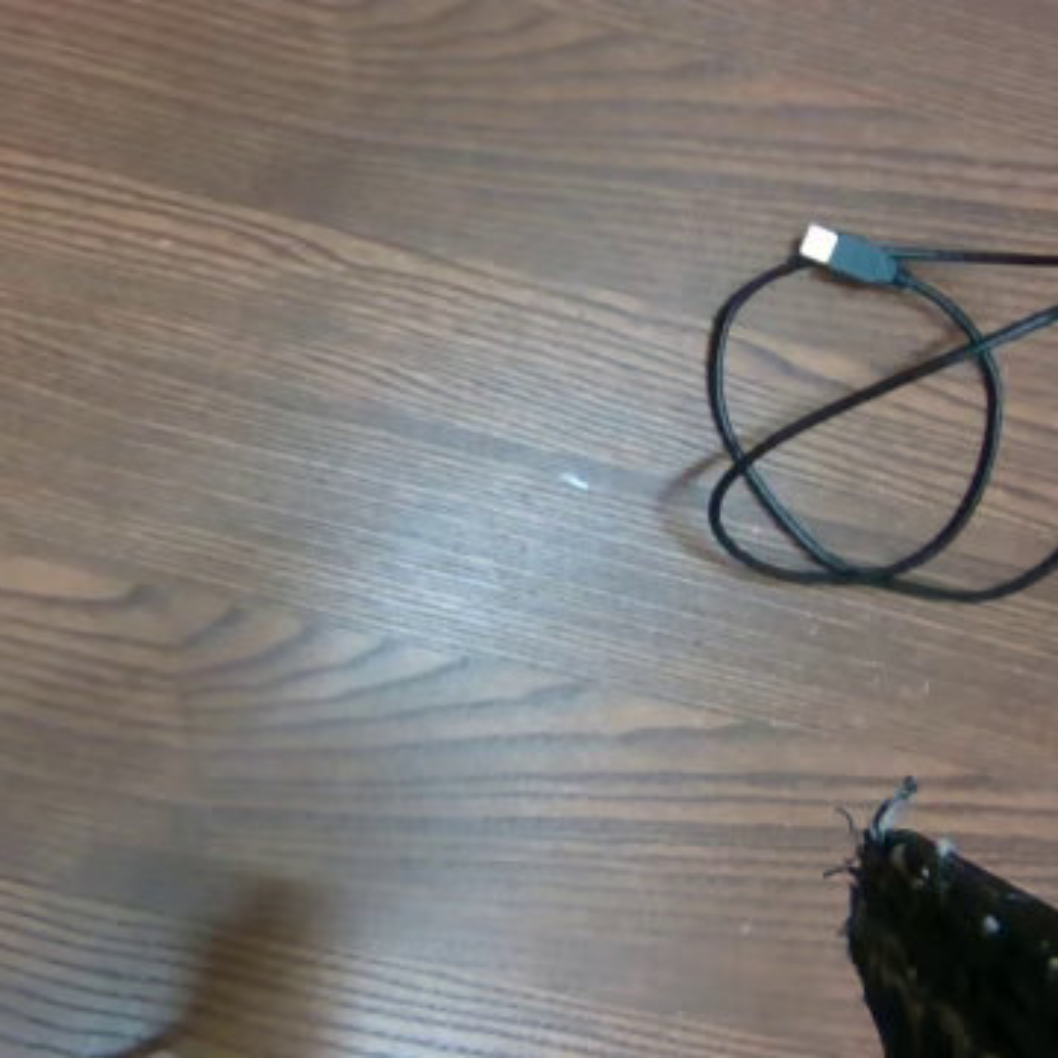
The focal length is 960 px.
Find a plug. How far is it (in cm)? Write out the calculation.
Location: (841, 251)
Edge pixels: (802, 240), (897, 272)
Apparent span = √((897 - 802)² + (272 - 240)²) = 100 px
Actual span ≈ 4.2 cm
Depth = focal length × actual span / apparent span = 960 × 4.2 / 100 = 40.3 cm
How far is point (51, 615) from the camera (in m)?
0.373
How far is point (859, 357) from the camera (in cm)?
41.3
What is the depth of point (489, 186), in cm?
40.7
